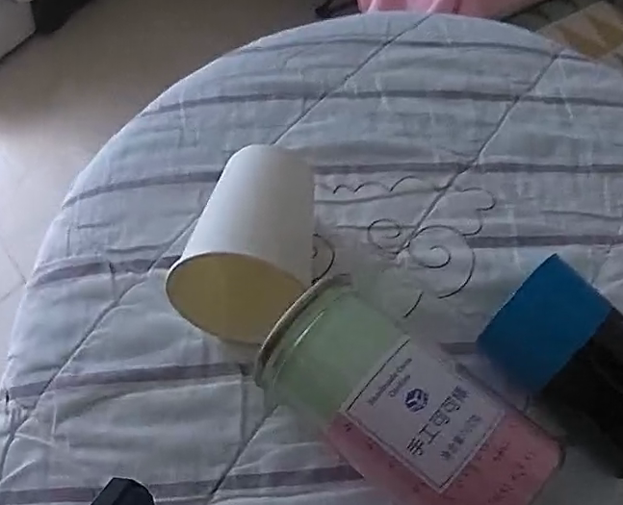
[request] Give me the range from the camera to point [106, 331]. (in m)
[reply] about 0.314 metres
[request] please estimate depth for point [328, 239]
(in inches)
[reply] about 13.8 inches
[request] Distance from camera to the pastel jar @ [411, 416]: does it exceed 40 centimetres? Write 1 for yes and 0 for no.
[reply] 0
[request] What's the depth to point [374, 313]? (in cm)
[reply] about 26.2 centimetres
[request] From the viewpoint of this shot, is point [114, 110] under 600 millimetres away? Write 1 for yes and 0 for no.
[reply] 0
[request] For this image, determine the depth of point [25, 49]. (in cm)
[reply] about 156.8 centimetres
